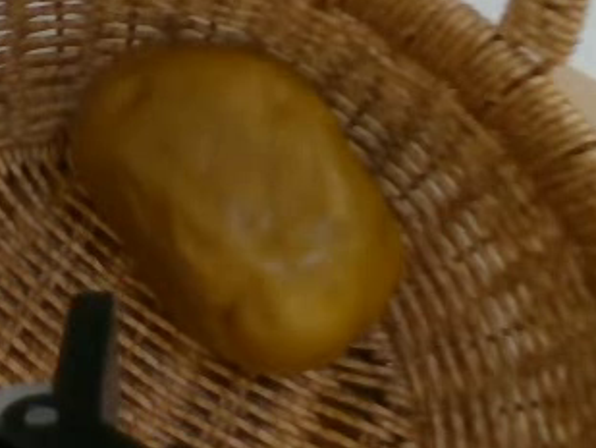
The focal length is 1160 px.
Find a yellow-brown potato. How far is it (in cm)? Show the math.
Position in the image: (240, 203)
Edge pixels: (135, 54), (348, 345)
Apparent size = √((348 − 135)² + (345 − 54)²) = 361 px
Physical size ≈ 8.8 cm
Distance = focal length × physical size ÷ apparent size = 1160 × 8.8 ÷ 361 = 28.3 cm
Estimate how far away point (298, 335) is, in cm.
26.6
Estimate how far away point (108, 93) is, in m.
0.291
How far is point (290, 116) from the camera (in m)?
0.279
